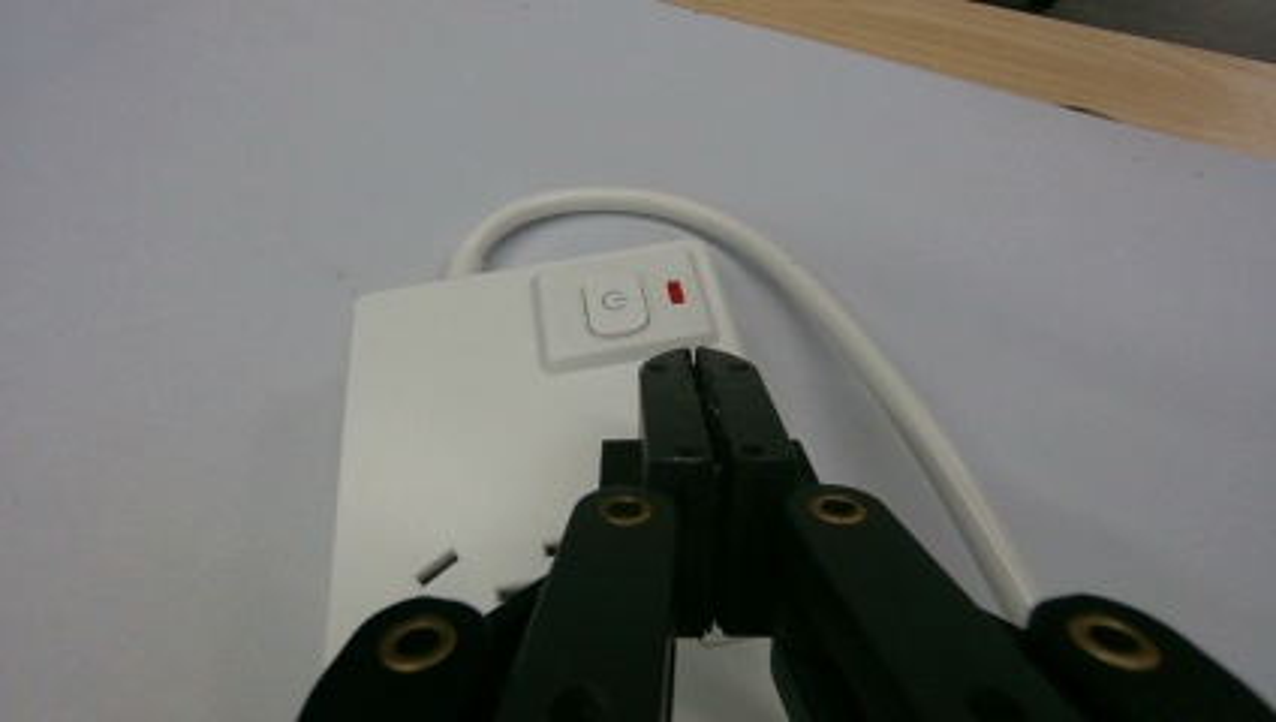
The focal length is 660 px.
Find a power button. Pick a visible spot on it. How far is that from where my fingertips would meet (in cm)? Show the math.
Where the fingertips would meet: pixel (688, 398), depth ≈ 11.2 cm
Power button: pixel (618, 317), depth ≈ 14.2 cm
Ahead = object depth − fingertip depth = 14.2 − 11.2 = 3.0 cm
Right of the fingertips ≈ -1.3 cm
Down from the fingertips ≈ -1.6 cm
Straight-line distance = √(ahead² + right² + down²) = √(3.0² + (-1.3)² + (-1.6)²) = 3.6 cm
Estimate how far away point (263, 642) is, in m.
0.13
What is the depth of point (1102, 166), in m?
0.20
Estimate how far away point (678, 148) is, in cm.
21.5
